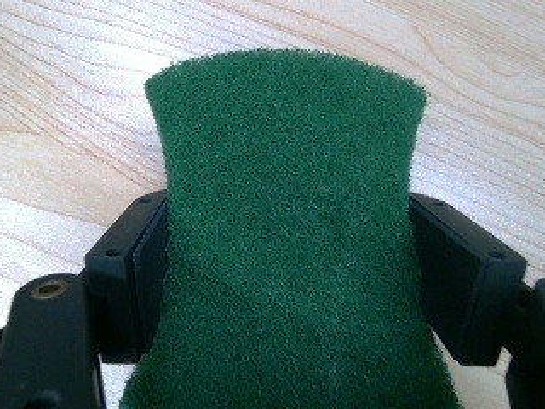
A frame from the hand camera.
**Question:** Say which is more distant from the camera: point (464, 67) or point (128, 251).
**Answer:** point (464, 67)

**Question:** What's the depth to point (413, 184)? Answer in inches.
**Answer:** approximately 4.9in

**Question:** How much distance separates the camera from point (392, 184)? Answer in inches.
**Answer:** approximately 3.3in

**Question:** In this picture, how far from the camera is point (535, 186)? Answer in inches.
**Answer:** approximately 5.1in

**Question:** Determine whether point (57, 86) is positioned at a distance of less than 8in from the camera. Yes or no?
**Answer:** yes

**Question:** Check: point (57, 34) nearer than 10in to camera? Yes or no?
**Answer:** yes

